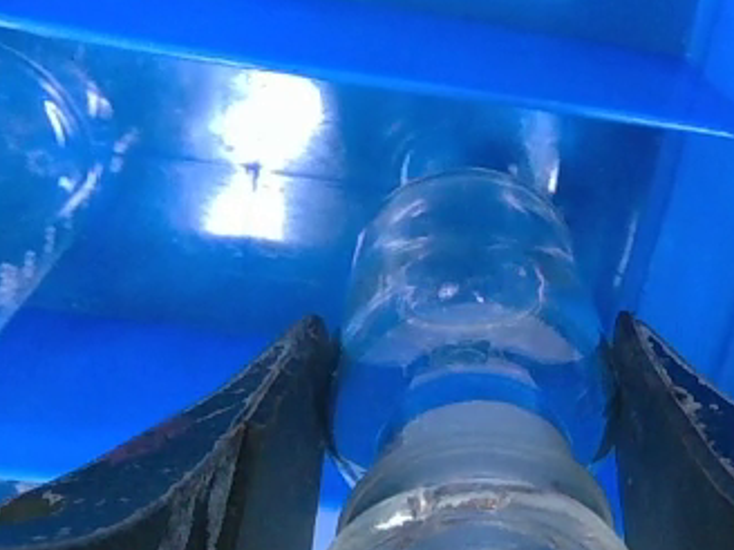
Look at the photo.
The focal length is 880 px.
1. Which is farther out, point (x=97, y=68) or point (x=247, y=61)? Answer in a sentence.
In terms of distance to the camera, between point (x=97, y=68) and point (x=247, y=61) the larger belongs to point (x=97, y=68).
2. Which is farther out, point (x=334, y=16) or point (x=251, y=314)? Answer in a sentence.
In terms of distance to the camera, between point (x=334, y=16) and point (x=251, y=314) the larger belongs to point (x=251, y=314).
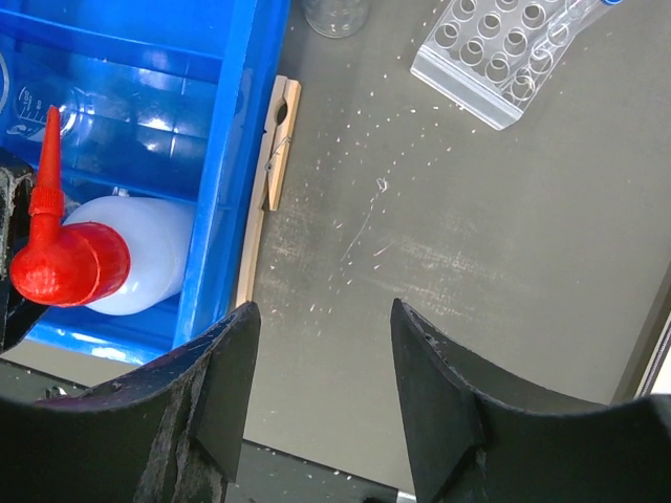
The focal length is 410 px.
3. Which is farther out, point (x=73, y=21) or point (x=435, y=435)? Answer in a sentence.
In terms of distance to the camera, between point (x=73, y=21) and point (x=435, y=435) the larger belongs to point (x=73, y=21).
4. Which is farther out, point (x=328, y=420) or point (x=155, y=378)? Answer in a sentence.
In terms of distance to the camera, between point (x=328, y=420) and point (x=155, y=378) the larger belongs to point (x=328, y=420).
